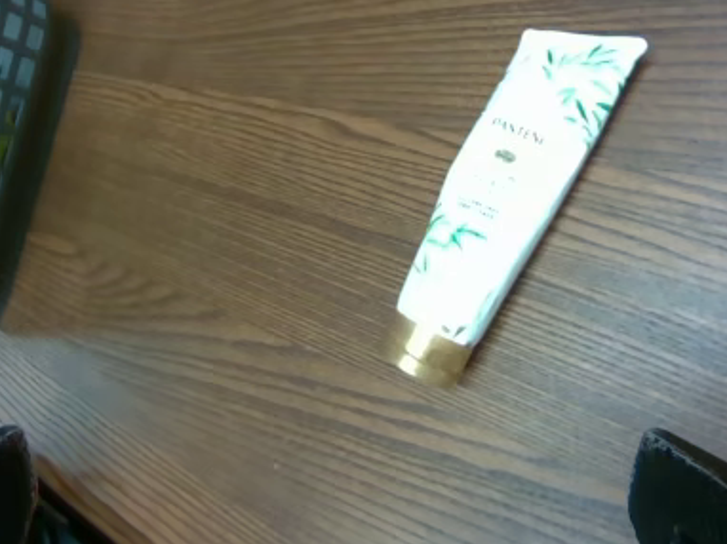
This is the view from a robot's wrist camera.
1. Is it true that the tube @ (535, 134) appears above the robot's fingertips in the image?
yes
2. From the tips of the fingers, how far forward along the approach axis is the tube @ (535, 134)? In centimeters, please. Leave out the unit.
25.6
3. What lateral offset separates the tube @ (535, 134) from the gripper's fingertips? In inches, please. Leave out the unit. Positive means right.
4.3
